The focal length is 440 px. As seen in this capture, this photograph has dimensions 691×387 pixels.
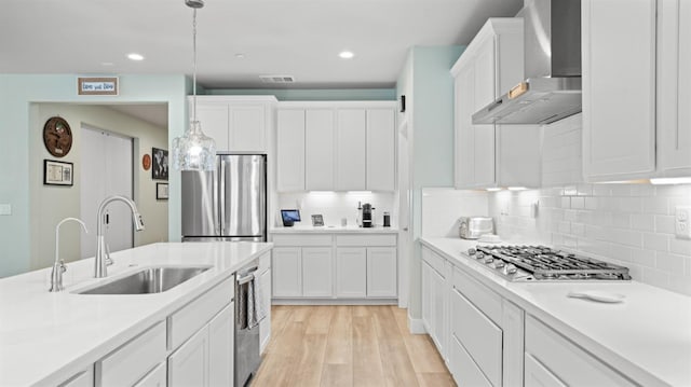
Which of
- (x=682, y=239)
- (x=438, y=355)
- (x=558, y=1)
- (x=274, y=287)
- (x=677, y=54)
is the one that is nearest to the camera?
(x=677, y=54)

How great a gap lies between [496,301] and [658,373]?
1081mm

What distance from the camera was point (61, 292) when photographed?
1749 mm

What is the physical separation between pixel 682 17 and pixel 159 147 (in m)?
8.64

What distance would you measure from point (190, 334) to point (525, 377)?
1406 mm

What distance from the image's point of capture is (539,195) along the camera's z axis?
10.3 feet

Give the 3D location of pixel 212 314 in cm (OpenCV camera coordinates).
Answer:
(-67, 61, 223)

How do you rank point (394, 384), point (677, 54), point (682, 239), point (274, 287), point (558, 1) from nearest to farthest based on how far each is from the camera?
point (677, 54)
point (682, 239)
point (558, 1)
point (394, 384)
point (274, 287)

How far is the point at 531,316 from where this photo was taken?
1666 mm

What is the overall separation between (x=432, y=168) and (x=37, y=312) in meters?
3.28

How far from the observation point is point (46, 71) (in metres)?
5.02

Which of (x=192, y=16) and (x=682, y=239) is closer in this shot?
(x=682, y=239)

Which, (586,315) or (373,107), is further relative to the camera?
(373,107)

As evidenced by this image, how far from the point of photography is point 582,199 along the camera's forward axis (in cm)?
252

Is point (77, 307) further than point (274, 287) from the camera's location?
No

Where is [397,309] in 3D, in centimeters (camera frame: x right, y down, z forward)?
(60, 134, 507)

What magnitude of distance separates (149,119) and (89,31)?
13.6ft

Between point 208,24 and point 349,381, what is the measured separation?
9.90 ft

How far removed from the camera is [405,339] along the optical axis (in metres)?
4.02

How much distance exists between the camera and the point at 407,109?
4.46 m

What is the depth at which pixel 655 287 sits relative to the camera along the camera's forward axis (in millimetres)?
1844

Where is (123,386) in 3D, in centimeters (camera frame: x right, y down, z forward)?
(-67, 59, 134)

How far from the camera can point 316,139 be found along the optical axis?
18.0ft
